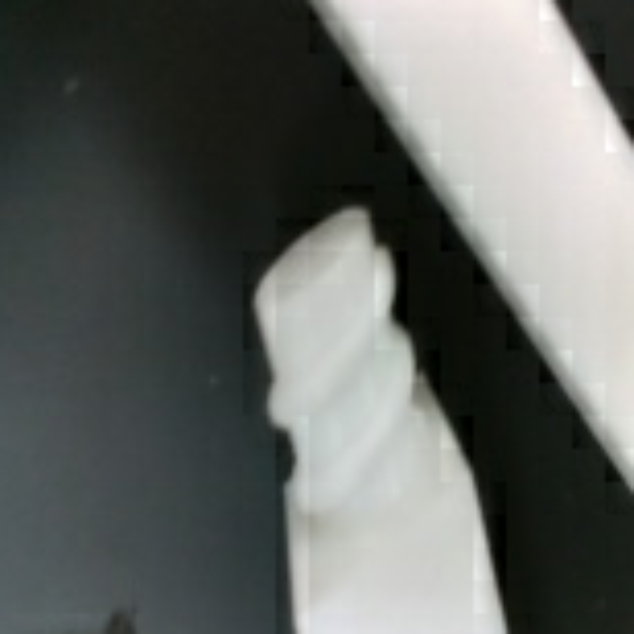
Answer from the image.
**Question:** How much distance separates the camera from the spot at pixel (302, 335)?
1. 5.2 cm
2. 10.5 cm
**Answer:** 2. 10.5 cm

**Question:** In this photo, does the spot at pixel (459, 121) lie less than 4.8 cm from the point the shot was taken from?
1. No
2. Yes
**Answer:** 1. No

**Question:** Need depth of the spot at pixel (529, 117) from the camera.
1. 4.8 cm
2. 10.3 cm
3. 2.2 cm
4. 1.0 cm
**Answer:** 2. 10.3 cm

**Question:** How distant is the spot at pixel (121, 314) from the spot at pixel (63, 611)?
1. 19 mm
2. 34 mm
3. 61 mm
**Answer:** 2. 34 mm

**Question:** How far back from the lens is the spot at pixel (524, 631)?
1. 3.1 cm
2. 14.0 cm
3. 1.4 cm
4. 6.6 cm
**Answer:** 2. 14.0 cm

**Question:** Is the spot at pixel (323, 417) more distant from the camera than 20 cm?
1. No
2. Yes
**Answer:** 1. No

